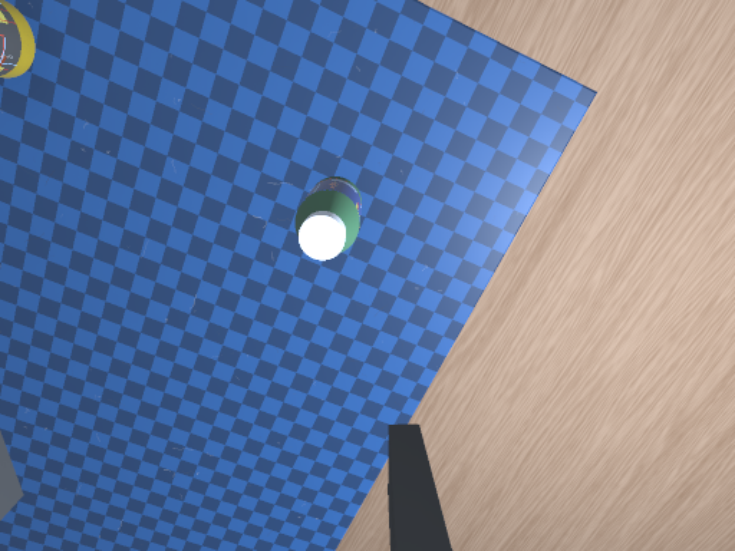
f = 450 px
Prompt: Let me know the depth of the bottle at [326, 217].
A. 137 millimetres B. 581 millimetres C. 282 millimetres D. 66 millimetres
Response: C.

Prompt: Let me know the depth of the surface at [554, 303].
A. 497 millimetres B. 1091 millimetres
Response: B.

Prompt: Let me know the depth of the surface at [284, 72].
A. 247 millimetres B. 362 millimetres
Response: B.

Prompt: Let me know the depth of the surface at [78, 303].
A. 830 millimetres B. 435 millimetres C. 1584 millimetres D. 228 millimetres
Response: B.

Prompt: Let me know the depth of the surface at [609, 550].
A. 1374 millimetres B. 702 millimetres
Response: A.

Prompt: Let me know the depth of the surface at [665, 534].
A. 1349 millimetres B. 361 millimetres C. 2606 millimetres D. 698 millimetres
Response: A.

